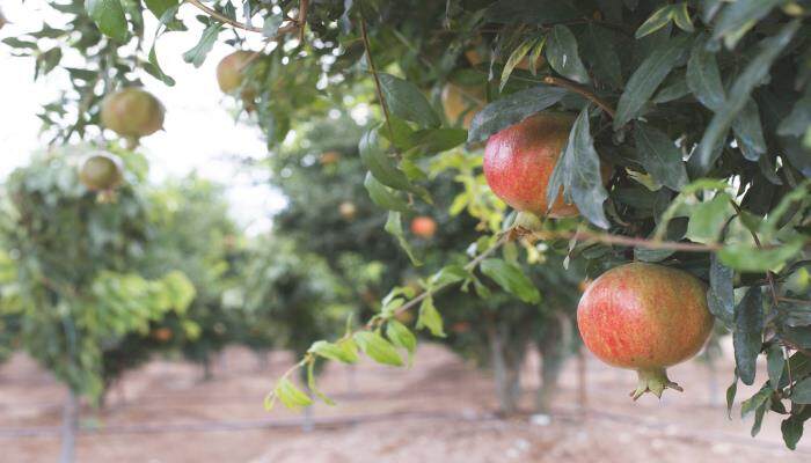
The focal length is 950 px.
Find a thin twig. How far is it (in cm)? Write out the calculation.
Position in the image: (626, 240)
Edges: (526, 233), (718, 249)
Apparent size = √((718 - 526)² + (249 - 233)²) = 193 px
Real size ≈ 10.7 cm
Distance from the camera = focal length · real size / apparent size = 950 · 10.7 / 193 = 52.7 cm
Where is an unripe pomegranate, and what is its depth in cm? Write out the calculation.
Position in the image: (645, 321)
Edges: (577, 309), (709, 332)
Apparent size = √((709 - 577)² + (332 - 309)²) = 134 px
Real size ≈ 9.2 cm
Distance from the camera = focal length · real size / apparent size = 950 · 9.2 / 134 = 65.2 cm
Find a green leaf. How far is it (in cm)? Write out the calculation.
Position in the image: (742, 93)
Edges: (696, 163), (795, 20)
Apparent size = √((795 - 696)² + (163 - 20)²) = 174 px
Real size ≈ 8.9 cm
Distance from the camera = focal length · real size / apparent size = 950 · 8.9 / 174 = 48.6 cm
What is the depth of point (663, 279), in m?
0.654
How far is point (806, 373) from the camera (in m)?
0.675
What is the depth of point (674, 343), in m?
0.650
